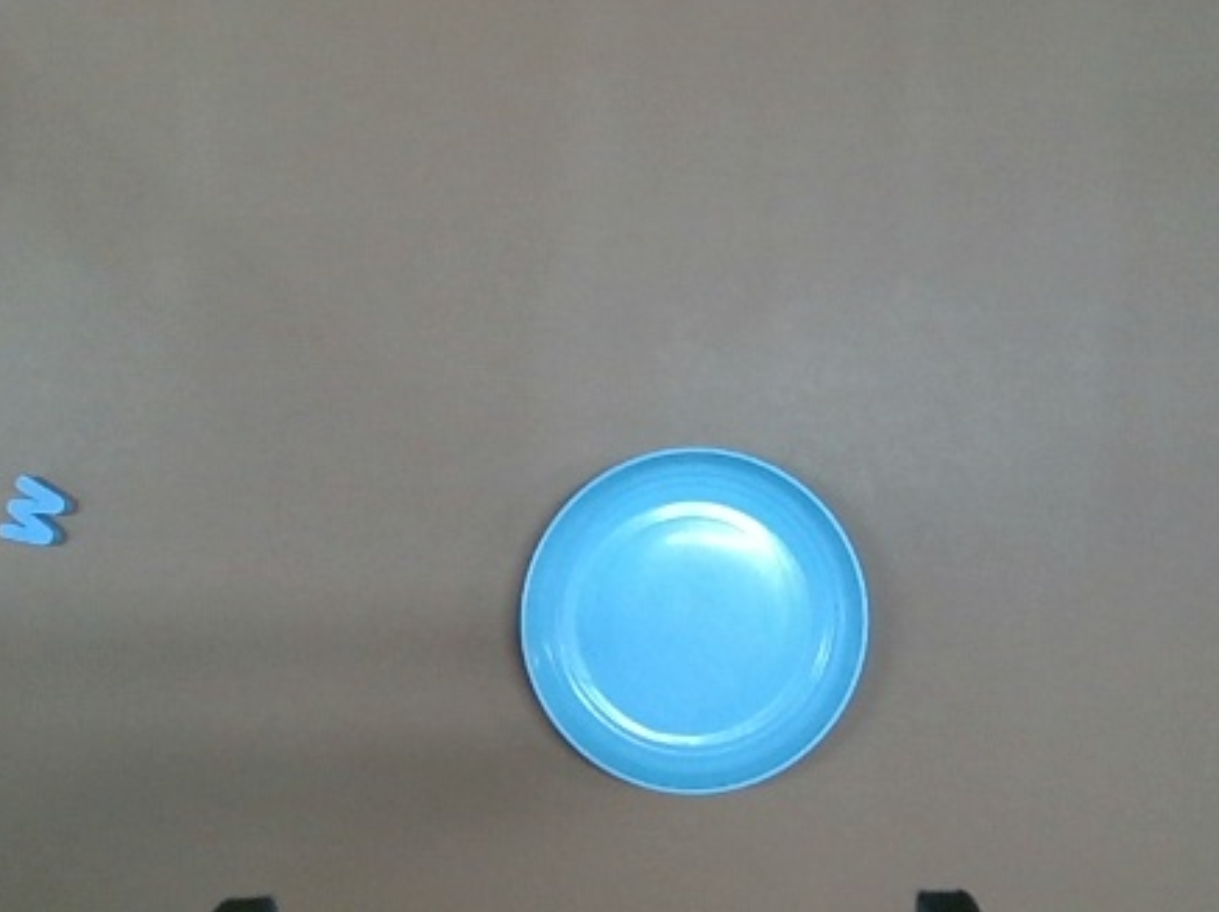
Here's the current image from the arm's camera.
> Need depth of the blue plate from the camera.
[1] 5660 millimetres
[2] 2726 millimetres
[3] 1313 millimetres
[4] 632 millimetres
4
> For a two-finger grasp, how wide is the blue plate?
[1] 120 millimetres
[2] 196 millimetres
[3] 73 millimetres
2
